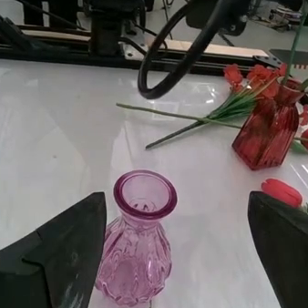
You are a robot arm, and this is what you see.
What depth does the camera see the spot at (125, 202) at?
16.3 cm.
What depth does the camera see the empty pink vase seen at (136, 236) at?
18.3 cm.
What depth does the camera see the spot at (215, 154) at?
39.8 cm.
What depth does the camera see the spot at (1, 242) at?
25.2 cm.
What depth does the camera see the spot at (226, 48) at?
69.1 cm.
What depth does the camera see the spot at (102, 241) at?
9.7 cm.
